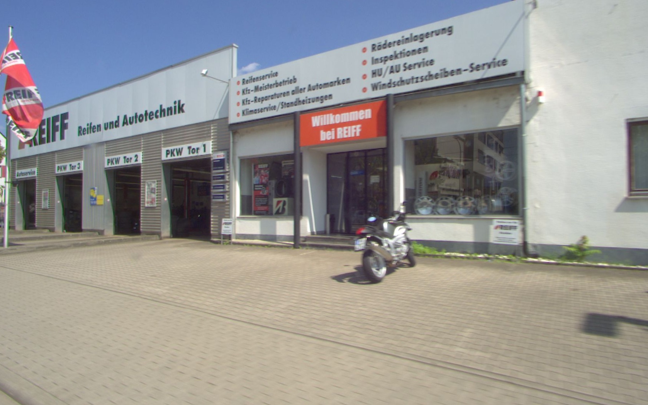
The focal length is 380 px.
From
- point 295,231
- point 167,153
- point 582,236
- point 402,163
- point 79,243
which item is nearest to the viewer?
point 582,236

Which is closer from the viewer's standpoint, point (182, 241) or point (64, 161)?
point (182, 241)

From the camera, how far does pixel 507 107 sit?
8.56 metres

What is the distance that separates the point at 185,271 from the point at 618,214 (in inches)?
345

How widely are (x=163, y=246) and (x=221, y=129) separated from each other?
14.4ft

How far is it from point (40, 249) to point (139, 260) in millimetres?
4849

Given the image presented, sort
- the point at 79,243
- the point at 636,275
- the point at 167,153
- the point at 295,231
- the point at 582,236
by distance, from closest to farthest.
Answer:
the point at 636,275 < the point at 582,236 < the point at 295,231 < the point at 79,243 < the point at 167,153

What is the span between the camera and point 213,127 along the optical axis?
13.8 m

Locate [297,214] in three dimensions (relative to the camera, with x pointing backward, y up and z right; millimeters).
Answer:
(-11123, -345, -779)

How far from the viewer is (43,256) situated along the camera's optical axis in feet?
33.5

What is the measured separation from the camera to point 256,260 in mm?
9151

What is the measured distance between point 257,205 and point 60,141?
14239 mm

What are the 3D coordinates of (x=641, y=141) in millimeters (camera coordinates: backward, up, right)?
(-7562, 1173, 6360)

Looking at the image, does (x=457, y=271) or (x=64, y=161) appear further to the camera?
(x=64, y=161)

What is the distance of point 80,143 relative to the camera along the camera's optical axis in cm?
1924

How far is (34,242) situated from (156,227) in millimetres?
4116

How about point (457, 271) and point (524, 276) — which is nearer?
point (524, 276)

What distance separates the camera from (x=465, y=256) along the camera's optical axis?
8458 mm

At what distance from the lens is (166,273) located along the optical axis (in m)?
7.80

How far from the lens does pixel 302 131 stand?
11.2 m

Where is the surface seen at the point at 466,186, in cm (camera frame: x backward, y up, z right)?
(-1923, 78, 723)

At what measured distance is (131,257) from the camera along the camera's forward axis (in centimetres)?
1000

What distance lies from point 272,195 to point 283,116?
316 centimetres
